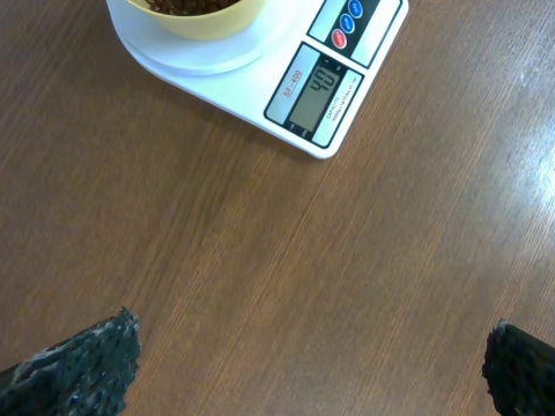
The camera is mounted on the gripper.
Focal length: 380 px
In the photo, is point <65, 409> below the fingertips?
yes
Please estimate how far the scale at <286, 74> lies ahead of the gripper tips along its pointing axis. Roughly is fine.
232 mm
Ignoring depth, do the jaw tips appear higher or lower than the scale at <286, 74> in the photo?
lower
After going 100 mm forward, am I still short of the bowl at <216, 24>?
yes
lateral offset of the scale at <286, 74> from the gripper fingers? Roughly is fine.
left 24 mm
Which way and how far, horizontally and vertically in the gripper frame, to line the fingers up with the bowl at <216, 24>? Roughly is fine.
left 65 mm; up 73 mm
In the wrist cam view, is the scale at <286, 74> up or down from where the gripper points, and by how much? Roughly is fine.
up 38 mm
